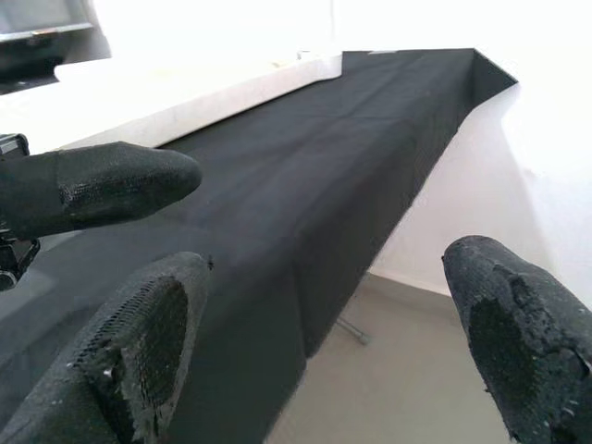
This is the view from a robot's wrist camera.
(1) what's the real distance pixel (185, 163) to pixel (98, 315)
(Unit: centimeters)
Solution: ~8.0 cm.
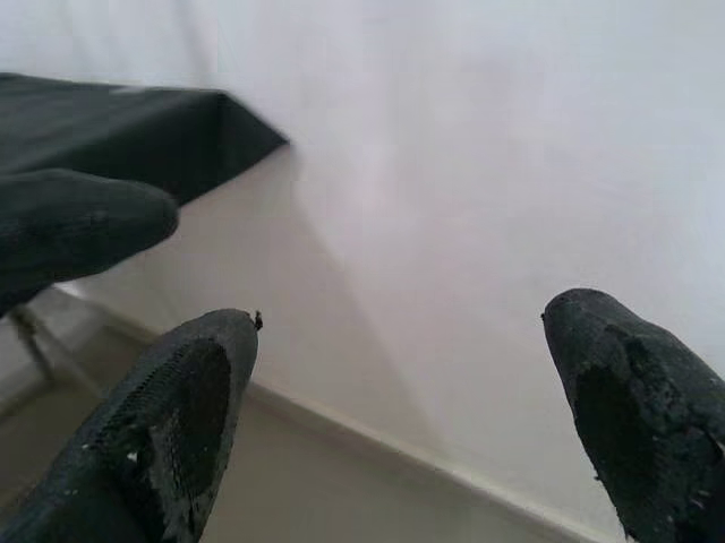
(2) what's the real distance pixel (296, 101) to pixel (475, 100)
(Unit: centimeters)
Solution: ~21.2 cm.
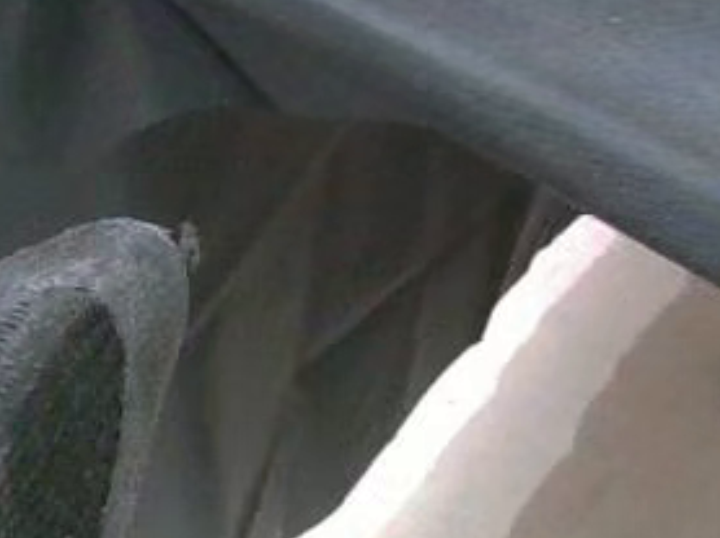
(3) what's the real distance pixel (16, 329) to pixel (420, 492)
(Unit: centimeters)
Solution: ~83.4 cm.
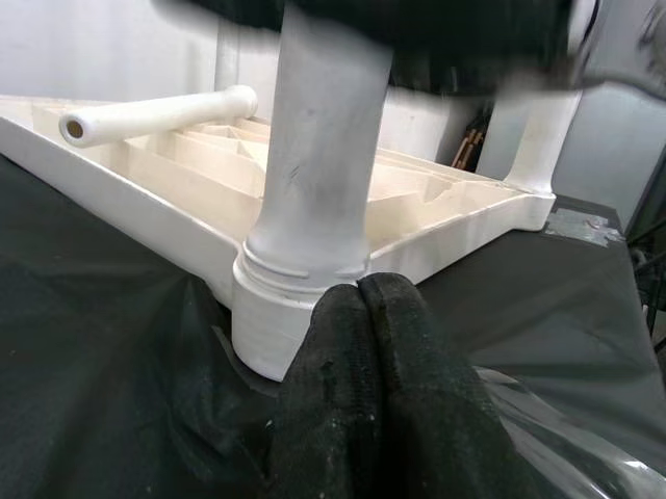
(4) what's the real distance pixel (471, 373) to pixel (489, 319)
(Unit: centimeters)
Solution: ~17.7 cm.
